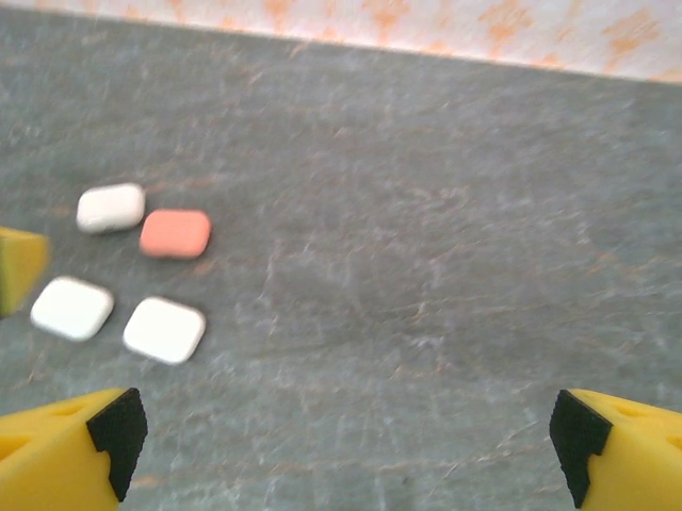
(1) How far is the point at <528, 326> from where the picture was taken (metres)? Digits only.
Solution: 0.342
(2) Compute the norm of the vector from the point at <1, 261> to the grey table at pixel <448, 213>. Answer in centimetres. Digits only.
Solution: 33.4
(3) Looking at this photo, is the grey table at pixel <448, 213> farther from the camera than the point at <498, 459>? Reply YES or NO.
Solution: YES
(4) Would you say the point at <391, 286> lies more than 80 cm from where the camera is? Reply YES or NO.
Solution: NO
